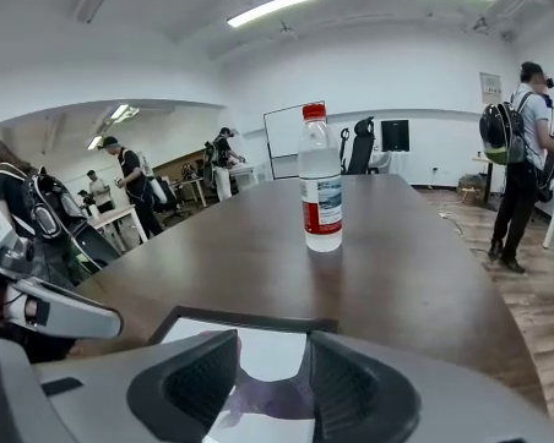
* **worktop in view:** True
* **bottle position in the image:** (320, 198)
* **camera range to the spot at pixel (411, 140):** 274.7 cm
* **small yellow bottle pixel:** Small yellow bottle not found
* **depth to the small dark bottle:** No small dark bottle in this image
